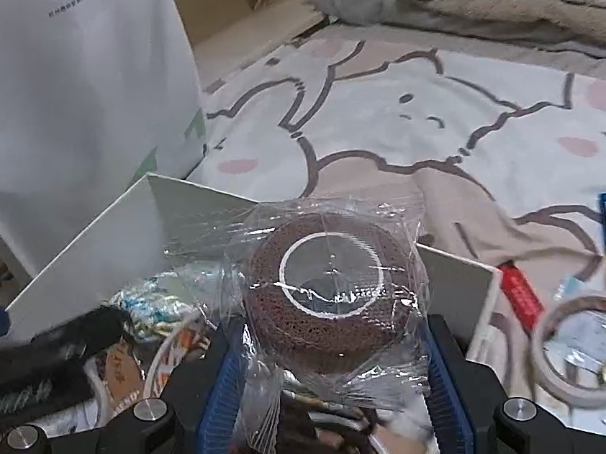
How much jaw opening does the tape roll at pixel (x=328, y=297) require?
5 centimeters
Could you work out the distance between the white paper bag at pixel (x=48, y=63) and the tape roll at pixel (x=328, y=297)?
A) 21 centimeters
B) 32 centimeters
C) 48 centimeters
B)
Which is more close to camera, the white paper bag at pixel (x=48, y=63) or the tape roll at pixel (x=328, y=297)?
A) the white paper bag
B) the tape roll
B)
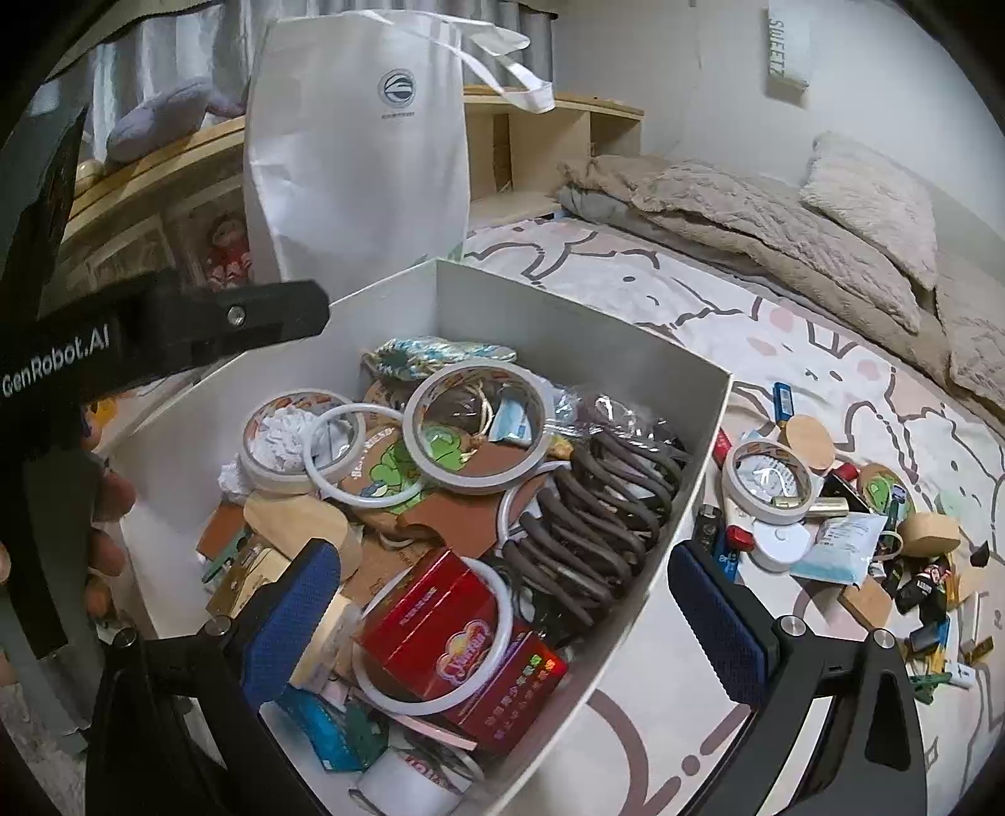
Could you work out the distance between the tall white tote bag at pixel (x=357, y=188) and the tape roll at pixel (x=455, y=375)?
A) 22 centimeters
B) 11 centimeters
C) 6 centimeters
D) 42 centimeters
A)
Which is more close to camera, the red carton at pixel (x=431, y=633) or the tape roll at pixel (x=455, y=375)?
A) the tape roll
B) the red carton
B)
